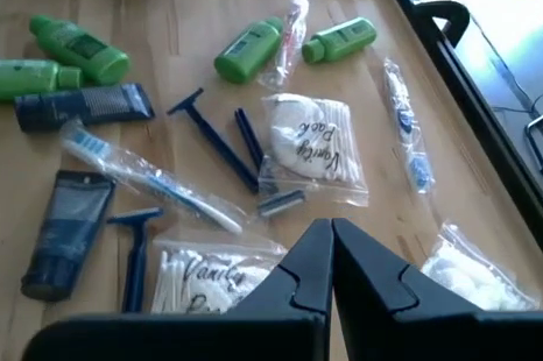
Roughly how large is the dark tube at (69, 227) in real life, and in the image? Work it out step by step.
True size ~ 9.9 cm
Endpoints: (45, 301), (88, 172)
Size in pixels = sqrt((88 - 45)**2 + (301 - 172)**2) = 136 px
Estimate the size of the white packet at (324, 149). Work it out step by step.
True size ~ 8.3 cm
Endpoints: (269, 147), (357, 151)
Size in pixels = sqrt((357 - 269)**2 + (151 - 147)**2) = 88 px
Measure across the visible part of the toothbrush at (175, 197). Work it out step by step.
True size ~ 15.9 cm
Endpoints: (66, 134), (237, 233)
Size in pixels = sqrt((237 - 66)**2 + (233 - 134)**2) = 198 px
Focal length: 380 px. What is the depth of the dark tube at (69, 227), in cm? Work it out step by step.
Distance from the camera = focal length * true size / size in pixels = 380 * 9.9 / 136 = 27.7 cm
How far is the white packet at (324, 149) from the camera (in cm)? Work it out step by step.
Distance from the camera = focal length * true size / size in pixels = 380 * 8.3 / 88 = 35.8 cm
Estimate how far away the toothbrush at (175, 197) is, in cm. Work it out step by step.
Distance from the camera = focal length * true size / size in pixels = 380 * 15.9 / 198 = 30.5 cm
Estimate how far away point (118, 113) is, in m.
0.327
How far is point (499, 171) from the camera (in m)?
0.391
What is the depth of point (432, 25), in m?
0.497
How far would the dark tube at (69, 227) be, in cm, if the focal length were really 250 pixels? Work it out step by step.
Distance from the camera = focal length * true size / size in pixels = 250 * 9.9 / 136 = 18.2 cm
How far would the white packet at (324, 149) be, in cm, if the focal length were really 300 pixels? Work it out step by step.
Distance from the camera = focal length * true size / size in pixels = 300 * 8.3 / 88 = 28.3 cm
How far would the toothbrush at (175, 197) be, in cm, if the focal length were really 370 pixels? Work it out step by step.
Distance from the camera = focal length * true size / size in pixels = 370 * 15.9 / 198 = 29.7 cm
